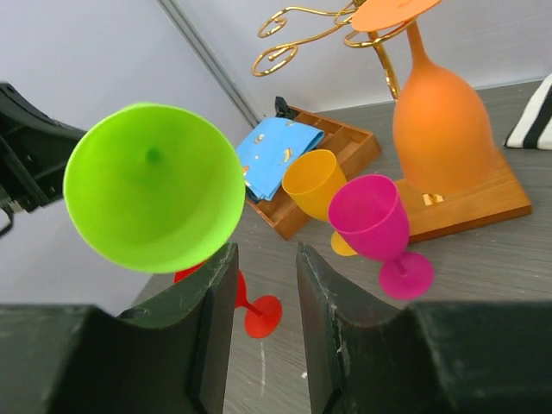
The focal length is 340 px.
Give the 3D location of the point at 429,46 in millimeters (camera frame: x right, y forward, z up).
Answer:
(300, 636, 312)

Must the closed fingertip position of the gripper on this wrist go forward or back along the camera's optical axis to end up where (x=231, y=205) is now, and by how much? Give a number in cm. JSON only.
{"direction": "forward", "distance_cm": 2.8}

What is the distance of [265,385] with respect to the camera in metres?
0.48

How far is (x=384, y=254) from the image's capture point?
38.3cm

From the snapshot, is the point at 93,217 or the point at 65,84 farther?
the point at 65,84

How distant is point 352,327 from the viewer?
4.5cm

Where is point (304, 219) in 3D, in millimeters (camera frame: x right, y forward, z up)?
(63, 646, -16)

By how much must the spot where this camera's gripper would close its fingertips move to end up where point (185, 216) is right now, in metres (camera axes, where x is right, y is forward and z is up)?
(-0.046, 0.039, 0.014)

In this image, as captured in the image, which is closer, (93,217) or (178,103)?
(93,217)

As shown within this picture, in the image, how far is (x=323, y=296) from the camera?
0.09m

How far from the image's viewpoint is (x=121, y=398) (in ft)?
0.14

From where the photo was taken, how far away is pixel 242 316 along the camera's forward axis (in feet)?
1.93

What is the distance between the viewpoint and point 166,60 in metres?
0.87

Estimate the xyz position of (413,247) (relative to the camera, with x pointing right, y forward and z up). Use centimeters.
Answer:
(20.8, 49.4, -5.4)

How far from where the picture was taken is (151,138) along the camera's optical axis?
0.557 feet

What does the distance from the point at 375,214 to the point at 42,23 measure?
29.90 inches

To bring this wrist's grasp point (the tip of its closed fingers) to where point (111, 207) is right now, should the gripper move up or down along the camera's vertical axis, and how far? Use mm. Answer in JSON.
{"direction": "up", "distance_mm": 20}

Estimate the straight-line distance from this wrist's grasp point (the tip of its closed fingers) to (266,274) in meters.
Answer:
0.48

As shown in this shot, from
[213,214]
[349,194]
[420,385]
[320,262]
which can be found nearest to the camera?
[420,385]

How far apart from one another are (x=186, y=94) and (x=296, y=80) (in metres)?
0.30

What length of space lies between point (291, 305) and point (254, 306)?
61mm

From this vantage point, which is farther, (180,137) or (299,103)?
(299,103)

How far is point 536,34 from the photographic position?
540 mm

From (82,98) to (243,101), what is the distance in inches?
17.68

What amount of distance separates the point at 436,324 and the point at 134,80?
925 millimetres

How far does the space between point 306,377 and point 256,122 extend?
0.81 metres

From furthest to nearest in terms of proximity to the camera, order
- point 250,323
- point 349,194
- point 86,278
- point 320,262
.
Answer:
point 86,278 > point 250,323 > point 349,194 > point 320,262
